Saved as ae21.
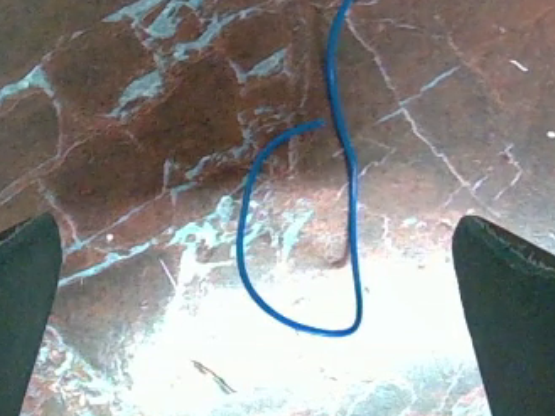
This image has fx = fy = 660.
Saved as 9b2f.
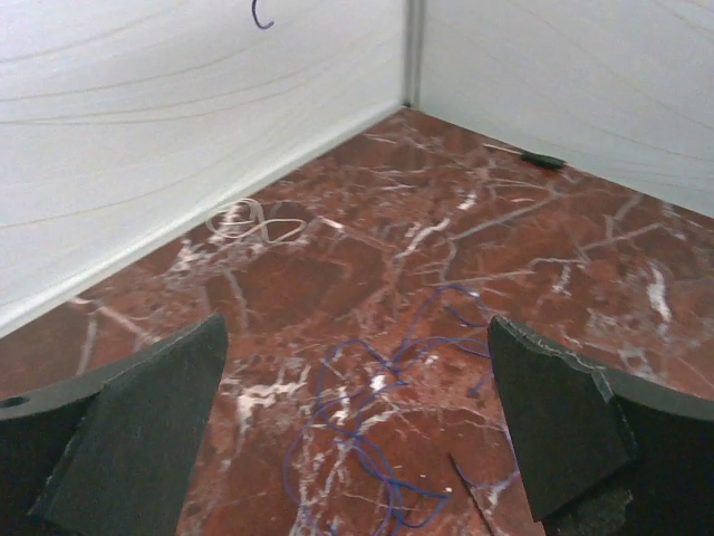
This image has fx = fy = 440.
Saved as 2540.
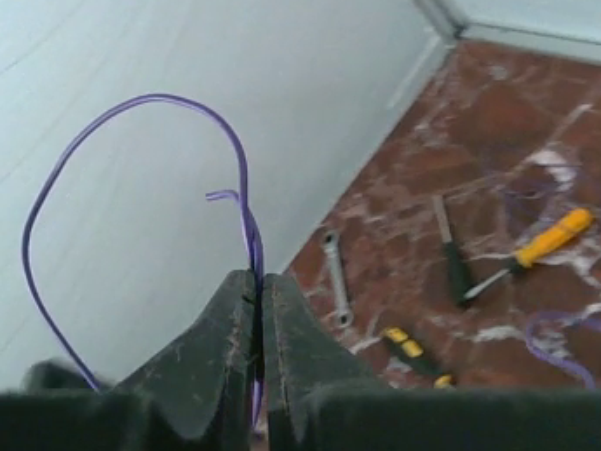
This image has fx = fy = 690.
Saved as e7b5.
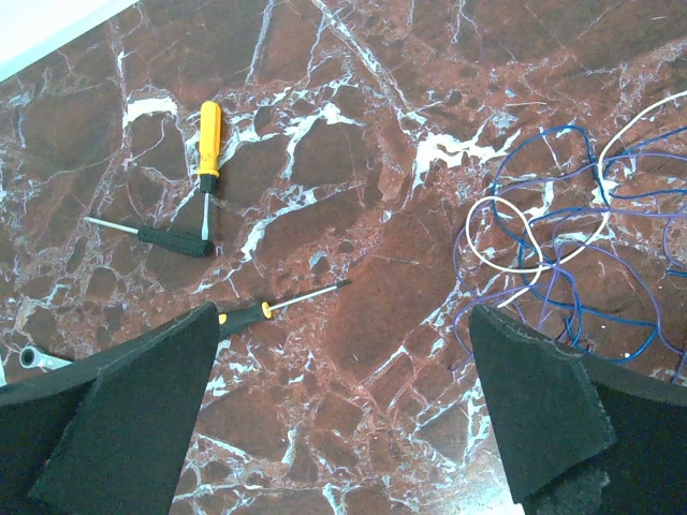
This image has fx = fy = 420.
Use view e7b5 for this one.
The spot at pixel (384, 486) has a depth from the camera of 327 mm.
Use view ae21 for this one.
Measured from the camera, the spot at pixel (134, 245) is 190 mm away.
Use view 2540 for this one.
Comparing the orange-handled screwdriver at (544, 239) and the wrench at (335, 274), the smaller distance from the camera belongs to the orange-handled screwdriver.
